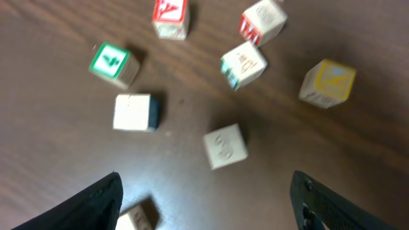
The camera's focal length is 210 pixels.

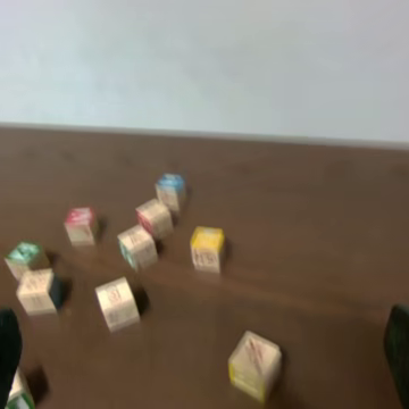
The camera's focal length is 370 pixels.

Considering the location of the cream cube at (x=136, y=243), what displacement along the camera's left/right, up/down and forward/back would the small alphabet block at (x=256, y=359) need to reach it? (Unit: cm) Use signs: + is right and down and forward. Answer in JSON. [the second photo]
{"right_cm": -10.9, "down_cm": -7.6, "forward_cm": 11.5}
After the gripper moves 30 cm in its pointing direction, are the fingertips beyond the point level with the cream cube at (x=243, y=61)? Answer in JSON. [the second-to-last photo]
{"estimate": true}
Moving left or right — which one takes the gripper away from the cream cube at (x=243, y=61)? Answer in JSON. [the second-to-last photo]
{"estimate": "left"}
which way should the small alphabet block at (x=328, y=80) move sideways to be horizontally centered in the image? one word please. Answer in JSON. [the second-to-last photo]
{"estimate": "left"}
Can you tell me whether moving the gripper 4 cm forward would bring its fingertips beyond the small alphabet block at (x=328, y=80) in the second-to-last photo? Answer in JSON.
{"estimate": false}
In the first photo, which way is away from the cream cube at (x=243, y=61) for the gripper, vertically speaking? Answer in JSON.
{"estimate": "down"}
